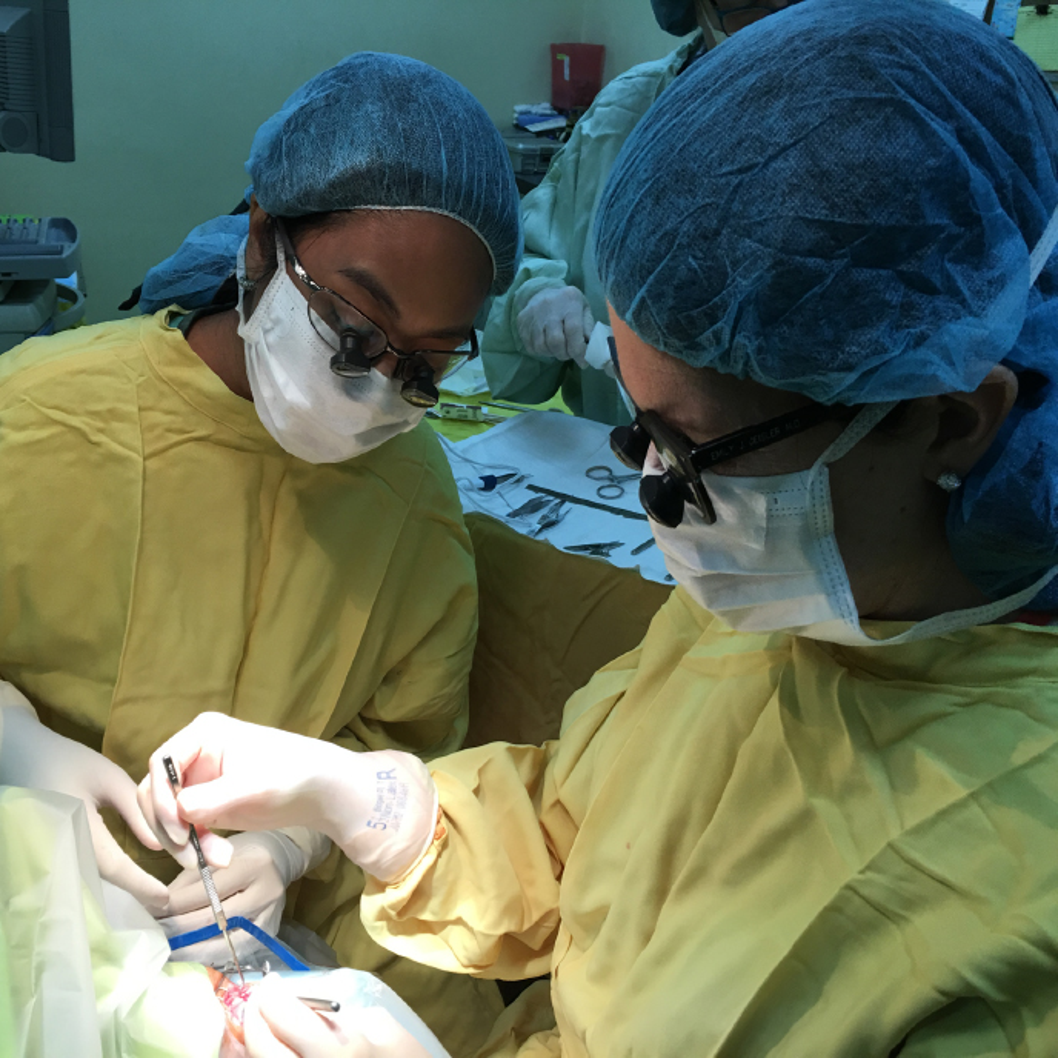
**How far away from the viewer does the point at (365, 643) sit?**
1.226 metres

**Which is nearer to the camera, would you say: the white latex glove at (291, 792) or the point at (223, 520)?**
The white latex glove at (291, 792)

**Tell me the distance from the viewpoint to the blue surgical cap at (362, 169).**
1.047 metres

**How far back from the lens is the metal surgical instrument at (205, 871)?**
0.999 metres

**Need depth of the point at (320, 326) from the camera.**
1.077 metres

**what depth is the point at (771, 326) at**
0.764 metres

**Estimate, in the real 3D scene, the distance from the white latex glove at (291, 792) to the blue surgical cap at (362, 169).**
0.432 metres

